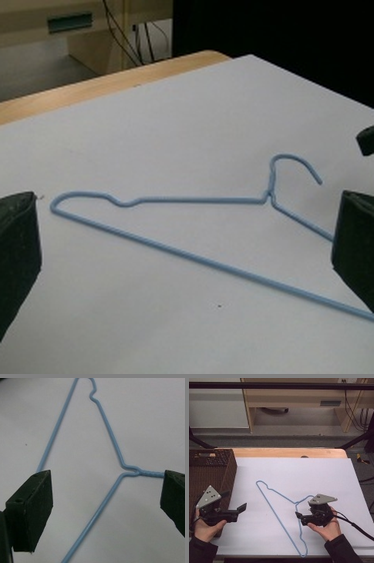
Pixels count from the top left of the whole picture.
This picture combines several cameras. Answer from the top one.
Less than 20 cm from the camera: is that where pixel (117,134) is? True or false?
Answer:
false
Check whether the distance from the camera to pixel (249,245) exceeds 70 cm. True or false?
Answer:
false
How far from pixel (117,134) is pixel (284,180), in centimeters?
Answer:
20.7 cm
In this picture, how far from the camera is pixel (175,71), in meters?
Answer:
0.619 m
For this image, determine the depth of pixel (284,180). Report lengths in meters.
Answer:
0.398 m
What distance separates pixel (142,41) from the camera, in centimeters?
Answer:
175.5 cm
